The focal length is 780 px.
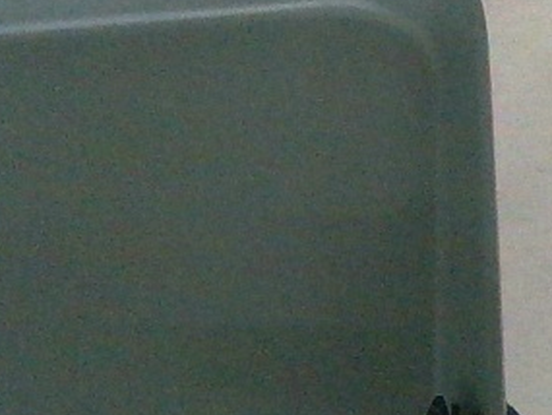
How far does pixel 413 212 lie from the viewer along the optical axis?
12.3 cm

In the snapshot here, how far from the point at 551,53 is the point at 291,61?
18.6 cm

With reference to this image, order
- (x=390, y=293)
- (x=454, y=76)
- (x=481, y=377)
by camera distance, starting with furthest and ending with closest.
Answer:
(x=454, y=76)
(x=390, y=293)
(x=481, y=377)

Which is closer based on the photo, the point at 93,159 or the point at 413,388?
the point at 413,388

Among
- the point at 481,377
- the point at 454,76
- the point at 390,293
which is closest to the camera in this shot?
the point at 481,377

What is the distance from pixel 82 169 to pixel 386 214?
57 mm

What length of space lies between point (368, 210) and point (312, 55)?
0.124ft

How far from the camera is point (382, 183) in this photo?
128 mm

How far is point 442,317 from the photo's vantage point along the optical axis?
0.11 meters

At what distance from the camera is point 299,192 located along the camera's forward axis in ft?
0.43

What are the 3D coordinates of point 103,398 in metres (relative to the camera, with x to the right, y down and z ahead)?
(-0.025, 0.028, 0.117)

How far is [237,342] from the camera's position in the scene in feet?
0.38

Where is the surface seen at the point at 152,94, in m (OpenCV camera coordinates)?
(-0.023, -0.021, 0.152)

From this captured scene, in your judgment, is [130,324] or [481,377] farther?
[130,324]

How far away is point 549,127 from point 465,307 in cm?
18.4

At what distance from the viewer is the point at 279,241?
0.12 m

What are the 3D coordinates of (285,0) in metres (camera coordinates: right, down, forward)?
(0.002, -0.041, 0.156)

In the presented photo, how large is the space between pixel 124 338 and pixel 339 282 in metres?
0.03

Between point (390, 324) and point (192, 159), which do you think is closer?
point (390, 324)

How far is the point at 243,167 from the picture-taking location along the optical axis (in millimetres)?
137

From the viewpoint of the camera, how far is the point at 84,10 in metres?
0.17

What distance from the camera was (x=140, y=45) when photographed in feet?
0.53
